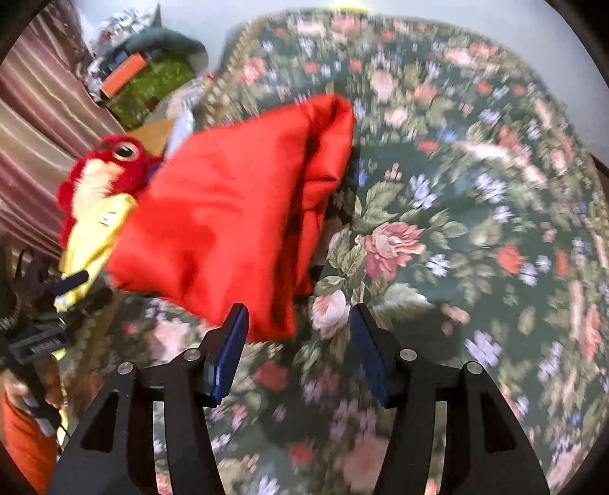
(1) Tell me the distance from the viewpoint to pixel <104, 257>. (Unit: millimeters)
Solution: 248 mm
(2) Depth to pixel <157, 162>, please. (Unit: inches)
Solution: 16.0 in
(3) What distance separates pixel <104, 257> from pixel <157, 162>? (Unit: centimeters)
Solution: 25.3 cm
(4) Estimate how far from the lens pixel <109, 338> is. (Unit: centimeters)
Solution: 19.8 cm
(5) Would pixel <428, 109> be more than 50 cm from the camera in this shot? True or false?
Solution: false
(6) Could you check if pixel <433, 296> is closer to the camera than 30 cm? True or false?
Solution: true
